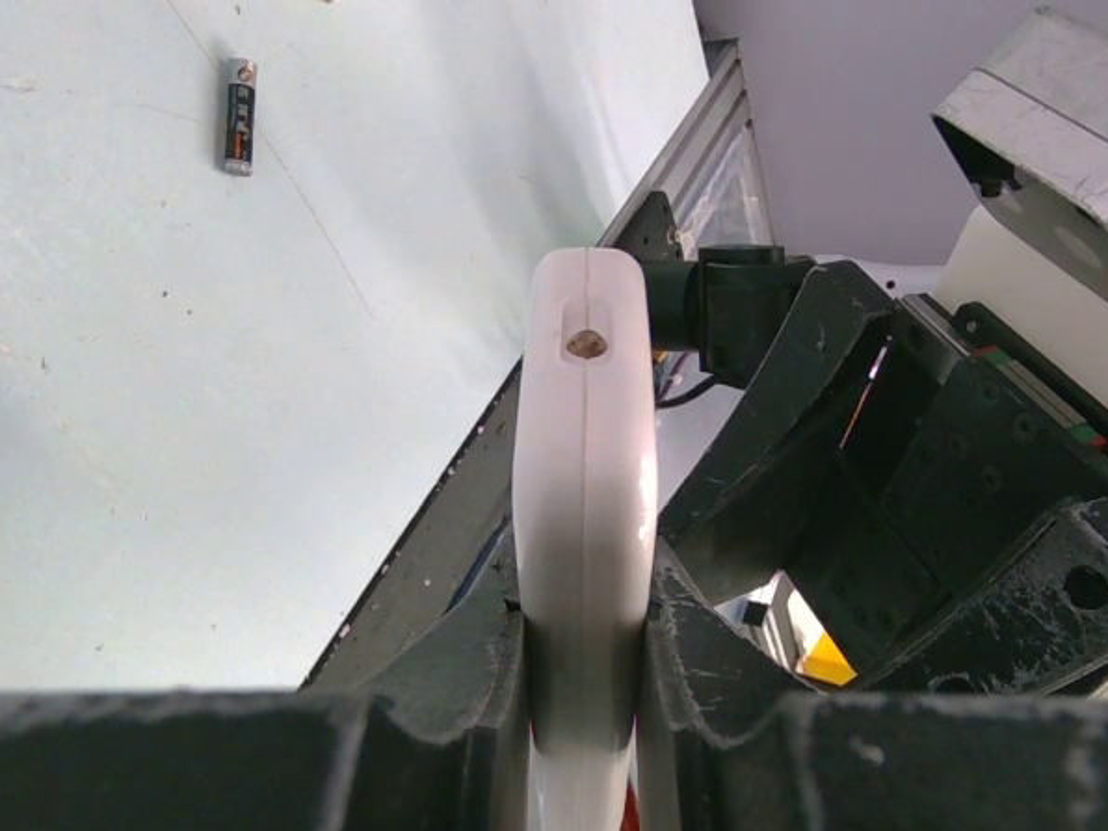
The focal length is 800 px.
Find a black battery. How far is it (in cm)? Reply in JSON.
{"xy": [242, 69], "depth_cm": 30.2}
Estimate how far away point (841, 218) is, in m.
0.794
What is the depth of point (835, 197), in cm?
78.1
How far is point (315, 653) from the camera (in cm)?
37.3
